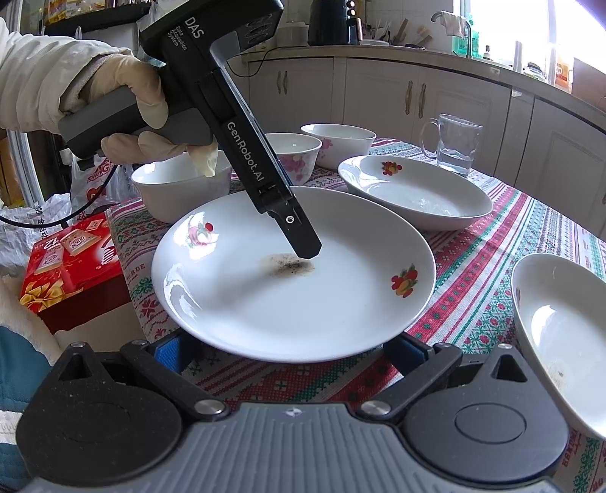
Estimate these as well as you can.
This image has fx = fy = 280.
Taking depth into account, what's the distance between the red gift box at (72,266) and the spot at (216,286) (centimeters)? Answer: 42.4 centimeters
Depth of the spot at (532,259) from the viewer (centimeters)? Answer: 16.0 centimeters
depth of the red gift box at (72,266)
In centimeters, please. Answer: 39.1 centimeters
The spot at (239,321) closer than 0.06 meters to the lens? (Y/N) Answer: N
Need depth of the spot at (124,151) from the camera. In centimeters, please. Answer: 16.1 centimeters
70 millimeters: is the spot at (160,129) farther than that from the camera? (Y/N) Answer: Y
